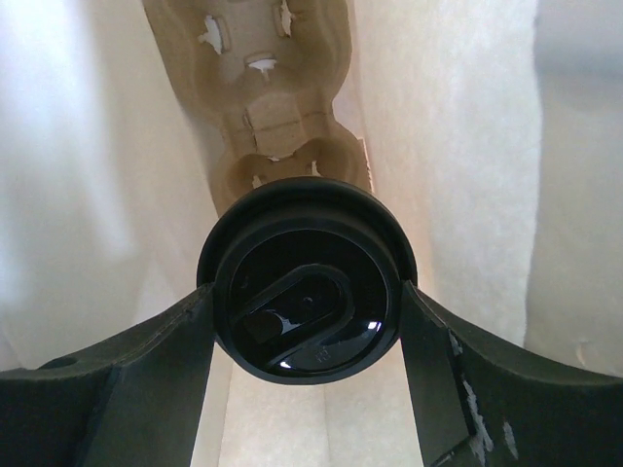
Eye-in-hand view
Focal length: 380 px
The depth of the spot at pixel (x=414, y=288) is 12.9 cm.
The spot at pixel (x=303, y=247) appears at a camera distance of 13.9 cm.
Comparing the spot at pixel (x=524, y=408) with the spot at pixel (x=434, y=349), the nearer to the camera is the spot at pixel (x=524, y=408).
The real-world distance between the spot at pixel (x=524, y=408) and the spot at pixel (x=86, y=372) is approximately 6.7 cm.
